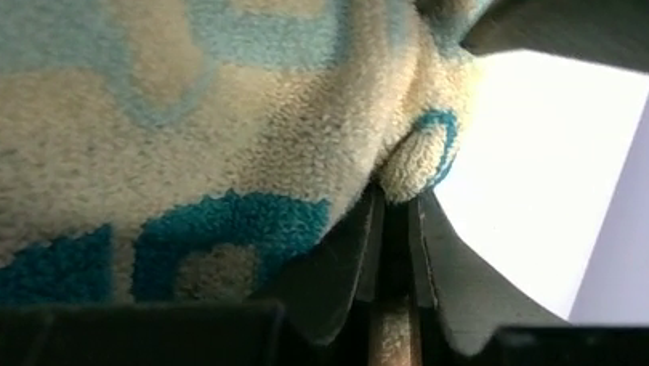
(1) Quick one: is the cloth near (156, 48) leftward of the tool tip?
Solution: yep
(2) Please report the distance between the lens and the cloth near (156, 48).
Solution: 8.1 cm
